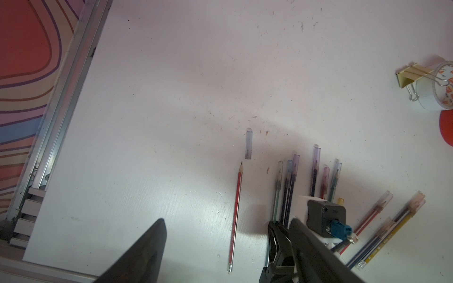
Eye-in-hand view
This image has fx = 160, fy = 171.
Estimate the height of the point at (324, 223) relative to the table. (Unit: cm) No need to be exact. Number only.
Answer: 12
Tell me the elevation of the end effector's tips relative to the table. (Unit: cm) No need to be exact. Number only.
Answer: 18
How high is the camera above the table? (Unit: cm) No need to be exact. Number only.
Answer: 28
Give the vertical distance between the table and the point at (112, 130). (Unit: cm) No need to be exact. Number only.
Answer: 0
